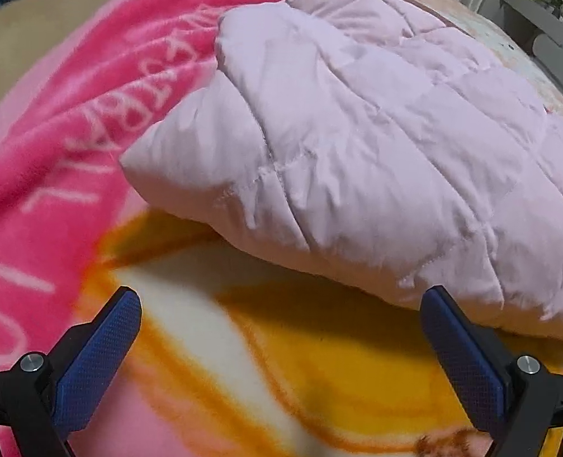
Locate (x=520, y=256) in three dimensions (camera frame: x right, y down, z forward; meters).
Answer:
(0.119, 0.017, 0.143)

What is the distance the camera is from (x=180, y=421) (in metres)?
0.141

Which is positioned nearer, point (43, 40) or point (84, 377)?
point (84, 377)

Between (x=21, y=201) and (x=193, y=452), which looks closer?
(x=193, y=452)

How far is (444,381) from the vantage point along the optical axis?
7.08 inches

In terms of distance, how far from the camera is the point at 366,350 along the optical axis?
185 mm

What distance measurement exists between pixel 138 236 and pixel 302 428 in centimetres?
14.1

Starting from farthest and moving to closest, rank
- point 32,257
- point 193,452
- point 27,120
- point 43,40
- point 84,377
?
1. point 43,40
2. point 27,120
3. point 32,257
4. point 193,452
5. point 84,377

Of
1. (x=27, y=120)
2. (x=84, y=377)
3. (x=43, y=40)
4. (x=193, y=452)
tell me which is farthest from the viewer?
(x=43, y=40)

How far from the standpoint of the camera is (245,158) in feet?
0.459

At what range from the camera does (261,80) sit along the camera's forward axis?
152mm

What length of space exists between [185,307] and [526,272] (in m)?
0.180

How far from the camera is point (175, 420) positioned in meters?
0.140

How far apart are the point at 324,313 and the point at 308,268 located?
0.048 m

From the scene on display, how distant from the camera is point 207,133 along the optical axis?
5.59 inches

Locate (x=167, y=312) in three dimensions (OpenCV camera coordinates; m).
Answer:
(-0.060, 0.045, 0.172)

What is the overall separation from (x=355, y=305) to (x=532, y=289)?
10.4cm

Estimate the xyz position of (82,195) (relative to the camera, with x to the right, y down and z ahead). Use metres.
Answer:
(-0.129, -0.019, 0.196)

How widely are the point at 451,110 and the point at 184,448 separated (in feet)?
0.715

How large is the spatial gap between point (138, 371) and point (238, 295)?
69mm

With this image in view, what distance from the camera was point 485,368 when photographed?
0.230ft

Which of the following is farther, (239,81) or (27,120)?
(27,120)

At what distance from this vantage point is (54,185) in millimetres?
193
